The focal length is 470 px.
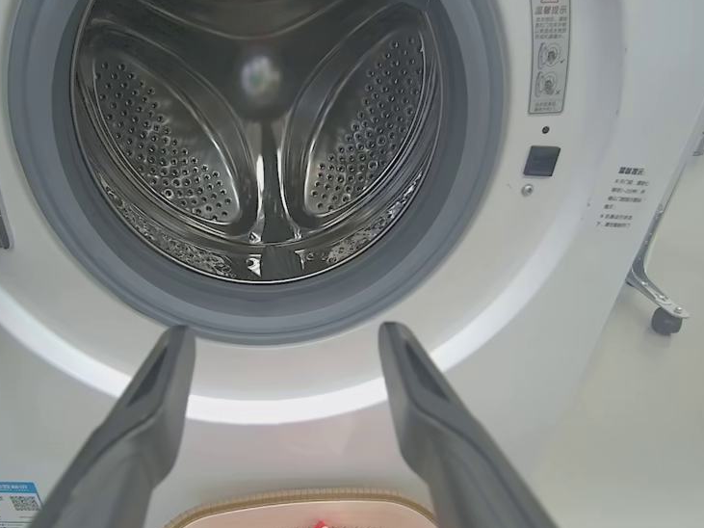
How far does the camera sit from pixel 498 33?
1.014 ft

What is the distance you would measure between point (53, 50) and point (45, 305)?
183 mm

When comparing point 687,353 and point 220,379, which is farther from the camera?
point 687,353

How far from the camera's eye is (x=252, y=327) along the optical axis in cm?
38.6

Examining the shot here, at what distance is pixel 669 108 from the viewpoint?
336mm

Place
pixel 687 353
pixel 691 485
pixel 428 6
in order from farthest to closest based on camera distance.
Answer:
pixel 687 353
pixel 691 485
pixel 428 6

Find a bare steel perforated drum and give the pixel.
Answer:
(259,111)

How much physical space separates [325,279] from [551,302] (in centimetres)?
18.2

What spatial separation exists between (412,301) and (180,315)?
188 mm

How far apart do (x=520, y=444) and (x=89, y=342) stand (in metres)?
0.41

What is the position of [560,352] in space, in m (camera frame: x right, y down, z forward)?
(0.175, 0.076, 0.426)

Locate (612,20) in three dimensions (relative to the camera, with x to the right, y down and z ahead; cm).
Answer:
(15.5, -14.5, 30.8)

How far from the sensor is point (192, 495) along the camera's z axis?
42.4 centimetres

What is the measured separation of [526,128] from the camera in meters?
0.34

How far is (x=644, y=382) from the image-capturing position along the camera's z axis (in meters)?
0.93

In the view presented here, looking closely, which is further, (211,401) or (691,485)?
(691,485)

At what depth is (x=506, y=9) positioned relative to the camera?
0.991 feet

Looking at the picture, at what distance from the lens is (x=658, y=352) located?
3.352 feet
